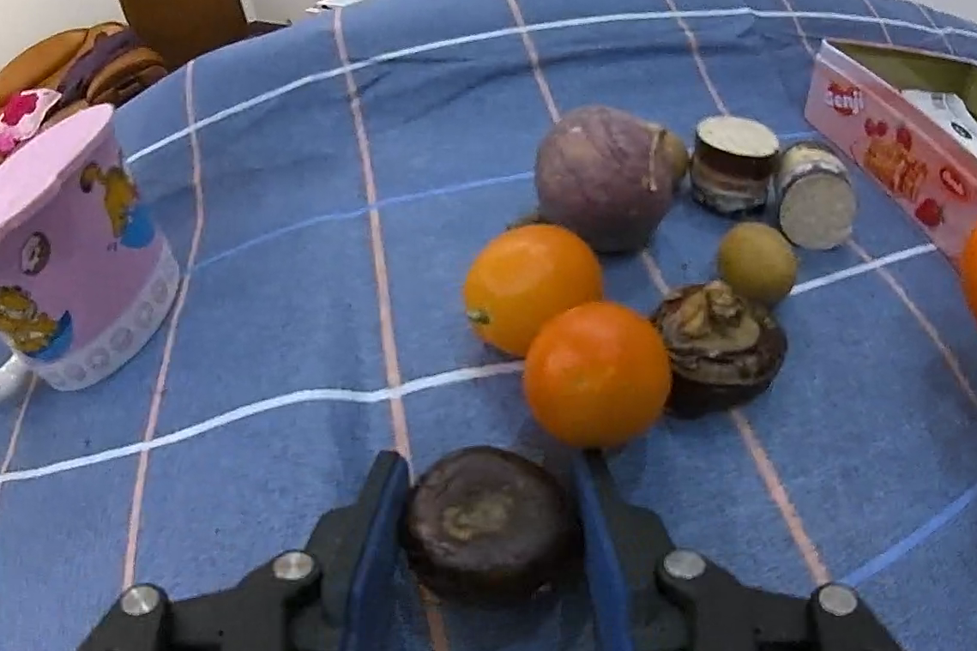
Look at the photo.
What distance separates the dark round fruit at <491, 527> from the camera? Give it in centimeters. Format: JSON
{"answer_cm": 9.8}
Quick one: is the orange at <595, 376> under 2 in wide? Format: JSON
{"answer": true}
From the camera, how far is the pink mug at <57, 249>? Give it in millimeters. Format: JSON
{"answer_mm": 131}
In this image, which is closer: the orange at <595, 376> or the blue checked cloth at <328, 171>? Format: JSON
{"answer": "orange"}
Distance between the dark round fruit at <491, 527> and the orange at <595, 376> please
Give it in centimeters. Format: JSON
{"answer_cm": 3.7}
